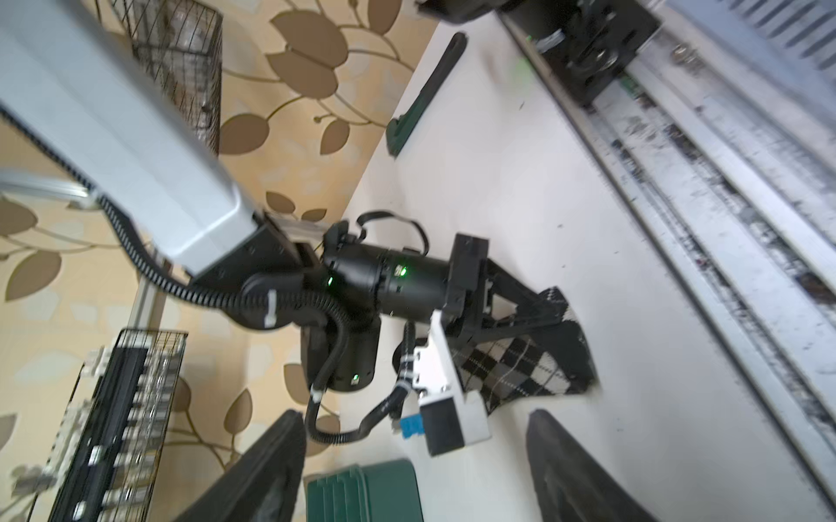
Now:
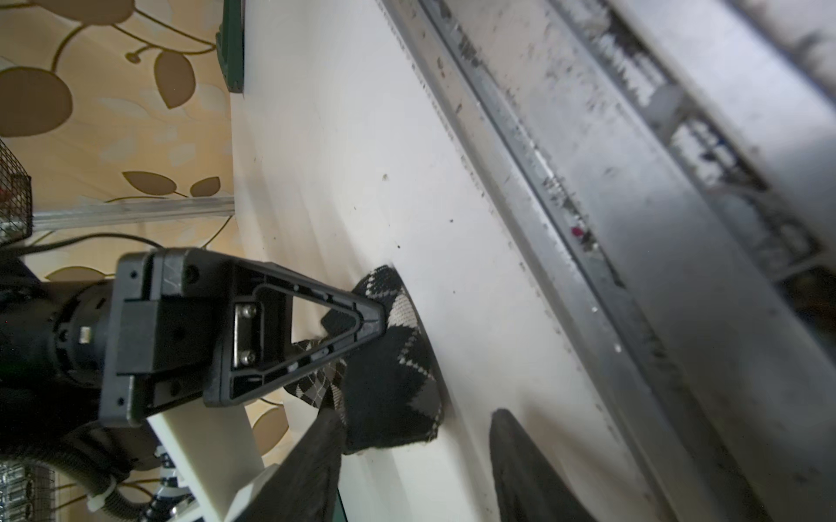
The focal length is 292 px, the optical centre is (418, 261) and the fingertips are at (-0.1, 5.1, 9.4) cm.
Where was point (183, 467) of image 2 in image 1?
[445, 361]
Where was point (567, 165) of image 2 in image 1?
[700, 230]
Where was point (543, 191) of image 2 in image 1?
[681, 242]
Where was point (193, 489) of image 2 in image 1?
[448, 378]
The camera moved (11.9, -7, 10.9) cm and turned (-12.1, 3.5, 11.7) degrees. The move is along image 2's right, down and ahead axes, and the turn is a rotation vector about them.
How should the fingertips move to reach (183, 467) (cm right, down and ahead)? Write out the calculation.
In image 1: (445, 361)
Lens distortion: small
With the camera's turn undone = (445, 361) rotated by (12.1, -3.5, -11.7) degrees = (439, 291)
Shift in x = 439 - 183 = 256 px
Pixels from centre = 439 - 418 = 21 px
Depth = (focal length * move right - pixels from centre * move ahead) / shift = (292 * 11.9 - 21 * 10.9) / 256 = (3474.8 - 228.9) / 256 = 3245.9 / 256 = 12.7 cm
Right of the camera: about -10.3 cm
Down from the camera: about 8.4 cm
Offset = (right, down, depth) - fingertips = (-10.3, 8.4, 12.7) - (-0.1, 5.1, 9.4) = (-10.2, 3.3, 3.3) cm
Would closing now pinch that exact spot? no
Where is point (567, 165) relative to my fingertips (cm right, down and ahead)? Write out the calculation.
In image 1: (700, 230)
Lens distortion: small
With the camera's turn undone = (700, 230) rotated by (12.1, -3.5, -11.7) degrees = (666, 112)
Shift in x = 666 - 567 = 99 px
Pixels from centre = 666 - 418 = 248 px
Depth = (focal length * move right - pixels from centre * move ahead) / shift = (292 * 11.9 - 248 * 10.9) / 99 = (3474.8 - 2703.2) / 99 = 771.6 / 99 = 7.8 cm
Right of the camera: about 4.0 cm
Down from the camera: about -2.4 cm
Offset = (right, down, depth) - fingertips = (4.0, -2.4, 7.8) - (-0.1, 5.1, 9.4) = (4.1, -7.5, -1.6) cm
Would closing now pinch that exact spot? no
